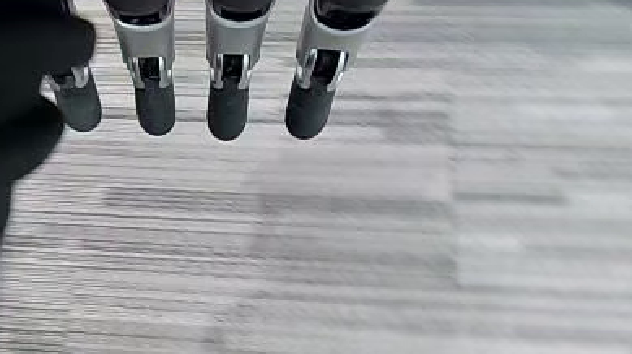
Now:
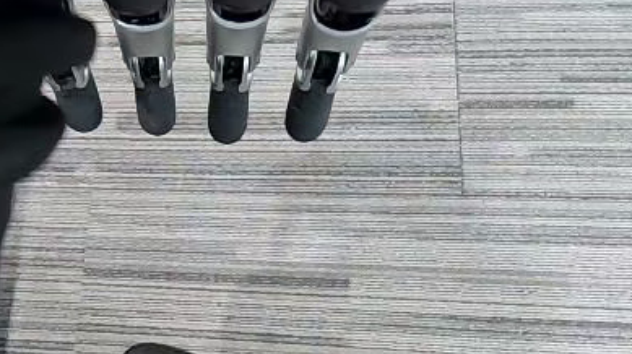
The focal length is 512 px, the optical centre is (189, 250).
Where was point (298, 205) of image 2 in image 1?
[289, 293]
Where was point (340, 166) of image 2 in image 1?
[332, 254]
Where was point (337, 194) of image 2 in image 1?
[329, 282]
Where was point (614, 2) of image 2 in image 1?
[608, 97]
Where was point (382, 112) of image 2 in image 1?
[375, 199]
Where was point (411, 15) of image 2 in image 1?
[408, 103]
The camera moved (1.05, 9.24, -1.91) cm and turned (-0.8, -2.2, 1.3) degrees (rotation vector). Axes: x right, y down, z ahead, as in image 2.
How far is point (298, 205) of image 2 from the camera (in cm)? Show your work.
In image 1: (289, 293)
Lens distortion: small
Corrected for the turn = (289, 293) rotated by (0.8, 2.2, -1.3) degrees = (310, 284)
Shift in y = 284 − 205 = 79 px
Pixels from centre = 284 − 250 = 34 px
Depth = (focal length × move down − pixels from centre × move ahead) ÷ shift = (512 × 9.24 − 34 × (-1.91)) ÷ 79 = (4730.88 − (-64.94)) ÷ 79 = 4795.82 ÷ 79 = 60.7 cm
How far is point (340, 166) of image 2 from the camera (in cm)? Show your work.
In image 1: (332, 254)
Lens distortion: small
Corrected for the turn = (332, 254) rotated by (0.8, 2.2, -1.3) degrees = (353, 243)
Shift in y = 243 − 166 = 77 px
Pixels from centre = 243 − 250 = -7 px
Depth = (focal length × move down − pixels from centre × move ahead) ÷ shift = (512 × 9.24 − (-7) × (-1.91)) ÷ 77 = (4730.88 − 13.37) ÷ 77 = 4717.51 ÷ 77 = 61.3 cm
